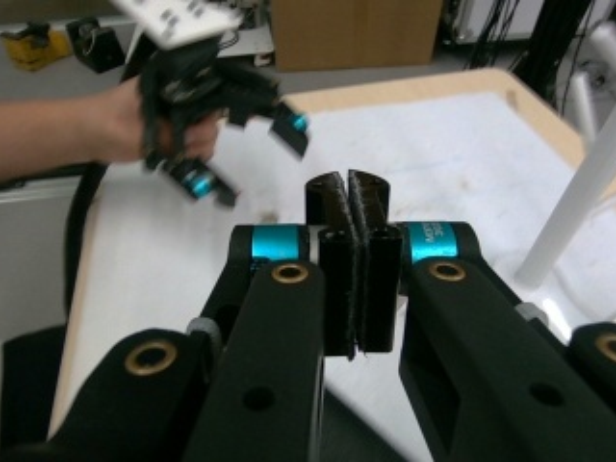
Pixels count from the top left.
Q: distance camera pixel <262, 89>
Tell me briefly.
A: 34.1 cm.
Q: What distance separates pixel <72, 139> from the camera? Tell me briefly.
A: 34.2 cm.
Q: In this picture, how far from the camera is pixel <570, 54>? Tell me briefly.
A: Approximately 201.5 cm.
